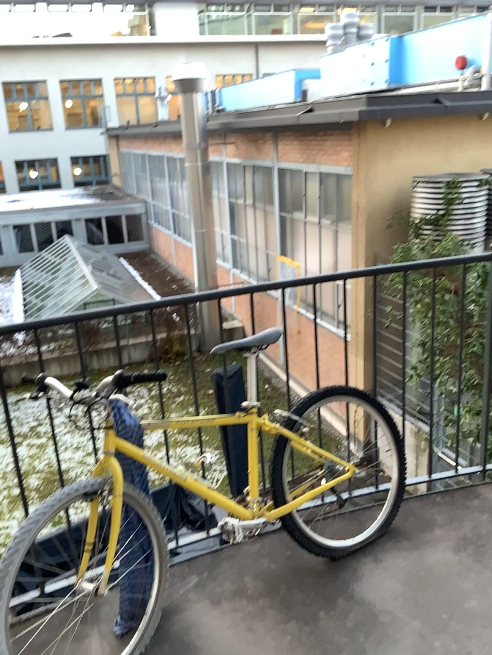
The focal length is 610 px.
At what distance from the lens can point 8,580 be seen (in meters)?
1.58

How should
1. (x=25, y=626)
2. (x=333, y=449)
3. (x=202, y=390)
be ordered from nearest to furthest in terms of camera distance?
(x=25, y=626) < (x=202, y=390) < (x=333, y=449)

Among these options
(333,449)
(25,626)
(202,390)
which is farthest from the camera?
(333,449)

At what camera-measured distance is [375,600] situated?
6.78 ft

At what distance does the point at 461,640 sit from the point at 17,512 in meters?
1.44

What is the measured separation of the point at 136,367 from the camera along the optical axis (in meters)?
2.06

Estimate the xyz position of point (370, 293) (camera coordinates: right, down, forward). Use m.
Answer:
(0.48, -0.13, 2.37)

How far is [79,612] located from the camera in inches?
70.7

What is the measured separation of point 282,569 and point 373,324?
3.25 feet

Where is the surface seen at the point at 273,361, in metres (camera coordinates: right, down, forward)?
(0.10, 0.13, 2.31)

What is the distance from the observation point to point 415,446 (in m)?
2.66

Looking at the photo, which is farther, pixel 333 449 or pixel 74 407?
pixel 333 449

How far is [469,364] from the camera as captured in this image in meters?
2.55

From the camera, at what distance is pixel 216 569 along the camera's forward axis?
225cm

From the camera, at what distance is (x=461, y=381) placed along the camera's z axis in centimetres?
258

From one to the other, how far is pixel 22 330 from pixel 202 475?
0.77m

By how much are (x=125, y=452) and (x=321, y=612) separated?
0.85 metres

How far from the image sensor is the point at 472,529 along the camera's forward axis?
239 cm

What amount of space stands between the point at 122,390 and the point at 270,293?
0.66 metres

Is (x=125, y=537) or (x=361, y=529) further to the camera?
(x=361, y=529)

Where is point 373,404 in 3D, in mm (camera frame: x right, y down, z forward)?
(513, 311, 2451)

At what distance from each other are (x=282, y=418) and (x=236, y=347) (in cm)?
35

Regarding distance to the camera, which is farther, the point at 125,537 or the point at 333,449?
the point at 333,449
